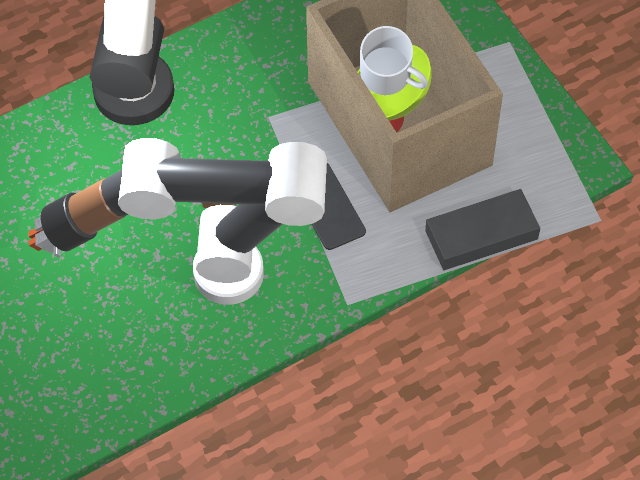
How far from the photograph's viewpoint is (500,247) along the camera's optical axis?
294.4cm

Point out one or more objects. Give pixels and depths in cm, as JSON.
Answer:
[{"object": "mug", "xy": [388, 61], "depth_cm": 296.7}]

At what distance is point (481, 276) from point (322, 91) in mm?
806

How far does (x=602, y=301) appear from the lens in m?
3.69

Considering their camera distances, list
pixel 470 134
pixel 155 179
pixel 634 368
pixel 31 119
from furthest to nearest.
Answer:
pixel 634 368
pixel 31 119
pixel 470 134
pixel 155 179

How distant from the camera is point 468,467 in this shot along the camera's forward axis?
11.528 feet

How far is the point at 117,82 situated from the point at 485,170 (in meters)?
0.64

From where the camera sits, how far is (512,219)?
2.94 m

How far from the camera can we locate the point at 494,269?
372.9 cm

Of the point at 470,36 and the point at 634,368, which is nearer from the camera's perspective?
the point at 470,36

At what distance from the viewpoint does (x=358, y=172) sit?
9.962 ft

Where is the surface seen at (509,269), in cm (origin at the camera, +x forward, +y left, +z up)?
(372.9, -39.7, -6.2)

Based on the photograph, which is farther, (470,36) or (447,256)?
(470,36)

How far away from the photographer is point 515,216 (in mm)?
2946

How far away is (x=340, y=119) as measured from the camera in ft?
9.96

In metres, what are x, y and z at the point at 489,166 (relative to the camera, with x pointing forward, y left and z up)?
(3.038, -0.289, 0.125)

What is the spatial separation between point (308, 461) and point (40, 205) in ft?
2.77

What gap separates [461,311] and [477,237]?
771 millimetres
